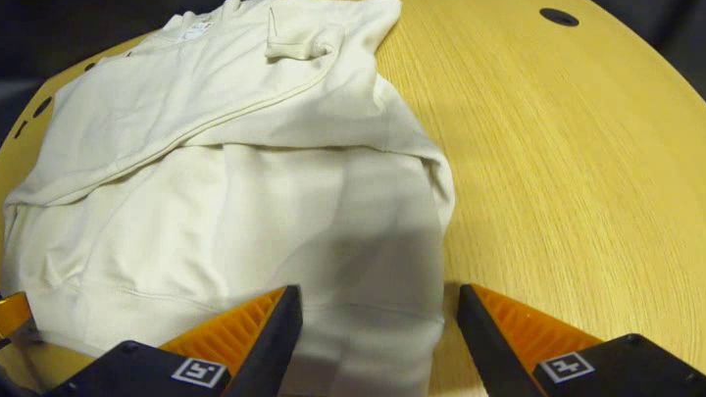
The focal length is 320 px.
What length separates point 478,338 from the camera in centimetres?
11.4

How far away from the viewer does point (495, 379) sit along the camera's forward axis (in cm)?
8.8

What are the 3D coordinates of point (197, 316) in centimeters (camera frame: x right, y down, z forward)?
(-8.8, 7.8, 15.3)

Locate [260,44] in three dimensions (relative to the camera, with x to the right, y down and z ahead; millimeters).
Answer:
(-95, -170, 268)

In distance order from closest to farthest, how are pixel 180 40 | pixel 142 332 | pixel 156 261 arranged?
pixel 142 332, pixel 156 261, pixel 180 40

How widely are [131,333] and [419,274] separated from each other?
0.179m

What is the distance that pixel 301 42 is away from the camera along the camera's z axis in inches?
9.38

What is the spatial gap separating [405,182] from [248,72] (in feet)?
0.590

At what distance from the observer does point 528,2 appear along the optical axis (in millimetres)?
309

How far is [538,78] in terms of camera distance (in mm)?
232

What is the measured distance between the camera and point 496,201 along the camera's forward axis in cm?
18.3

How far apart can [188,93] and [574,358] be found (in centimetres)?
32.8

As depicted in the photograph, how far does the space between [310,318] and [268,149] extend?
0.436 ft

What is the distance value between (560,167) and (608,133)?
0.075 metres

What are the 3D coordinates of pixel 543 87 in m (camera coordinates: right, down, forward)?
(0.170, -0.107, 0.226)

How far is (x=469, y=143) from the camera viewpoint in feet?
0.679

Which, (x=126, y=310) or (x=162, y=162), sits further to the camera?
(x=162, y=162)

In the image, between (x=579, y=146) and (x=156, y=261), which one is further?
(x=579, y=146)

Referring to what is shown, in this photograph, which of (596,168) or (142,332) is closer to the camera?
(142,332)

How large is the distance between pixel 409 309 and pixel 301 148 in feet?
0.449

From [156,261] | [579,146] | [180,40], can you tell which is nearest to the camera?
[156,261]

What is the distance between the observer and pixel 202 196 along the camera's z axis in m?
0.200

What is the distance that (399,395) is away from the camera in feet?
0.407
